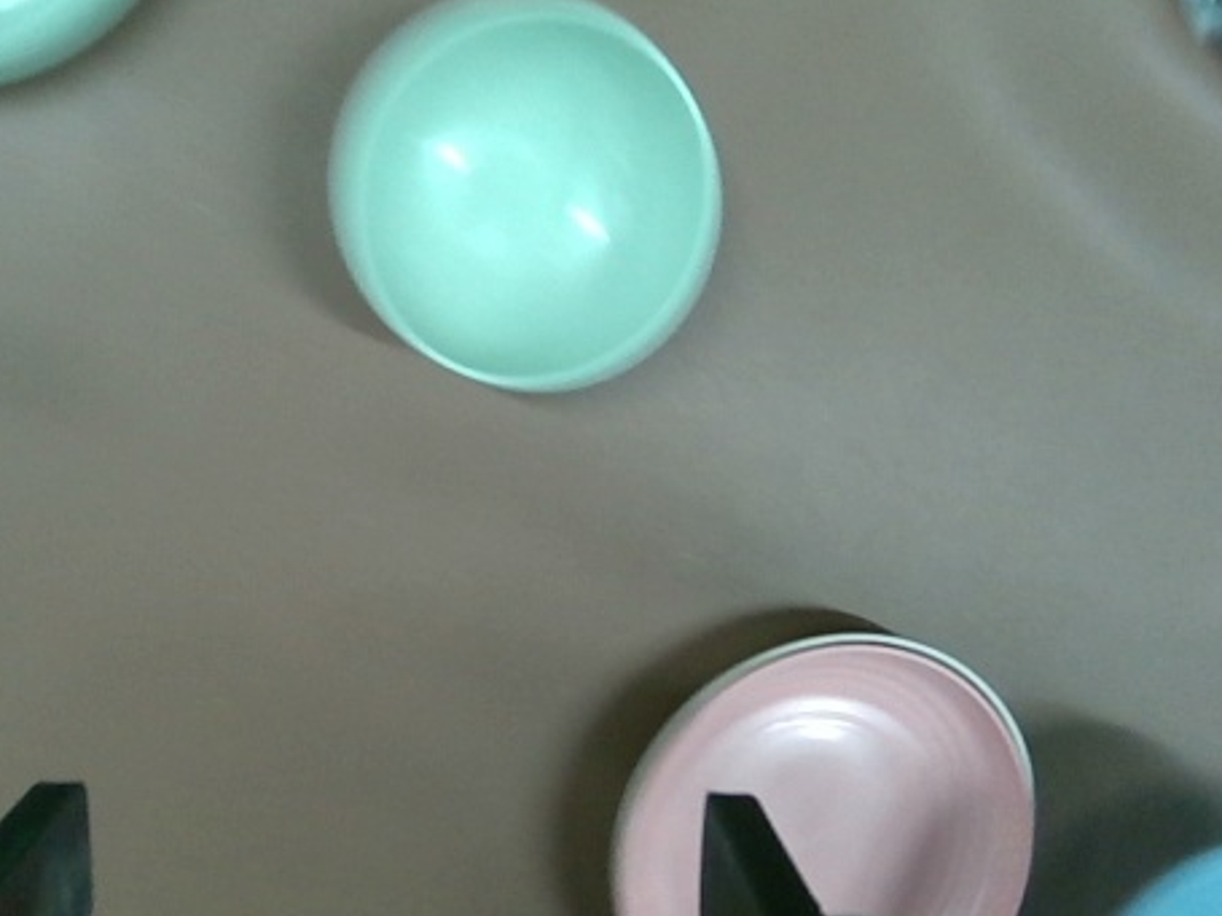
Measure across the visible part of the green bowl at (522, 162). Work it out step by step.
True span ≈ 13.7 cm
Edge pixels: (440, 362), (614, 13)
Span in pixels = sqrt((614 - 440)^2 + (362 - 13)^2) = 390 px
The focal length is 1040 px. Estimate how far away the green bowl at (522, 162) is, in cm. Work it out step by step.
Depth = focal length * true span / span in pixels = 1040 * 13.7 / 390 = 36.5 cm
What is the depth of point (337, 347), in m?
0.420
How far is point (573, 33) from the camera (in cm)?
37.4
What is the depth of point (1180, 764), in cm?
50.8
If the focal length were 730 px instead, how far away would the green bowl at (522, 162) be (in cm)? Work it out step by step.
Depth = focal length * true span / span in pixels = 730 * 13.7 / 390 = 25.6 cm
